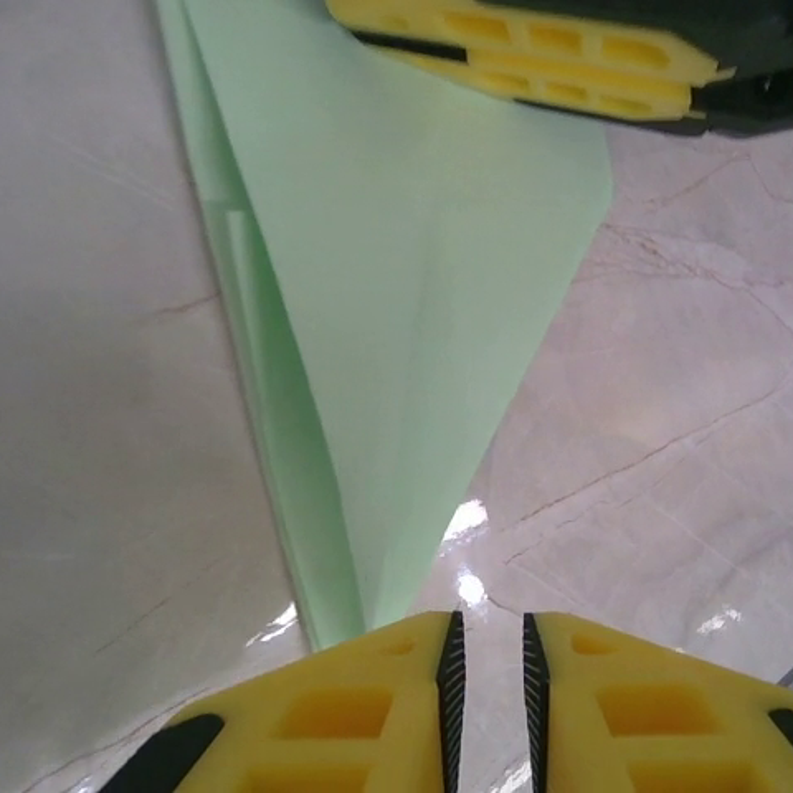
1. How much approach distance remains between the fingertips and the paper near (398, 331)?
approximately 2.0 inches
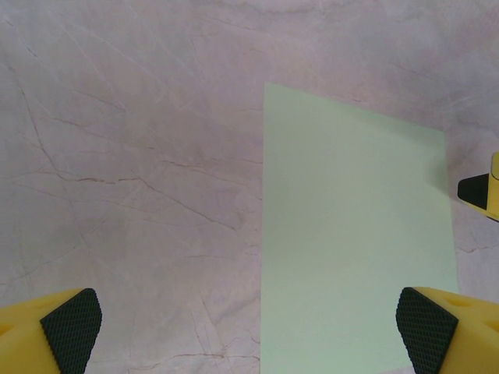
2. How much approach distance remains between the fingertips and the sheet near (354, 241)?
approximately 4.2 inches
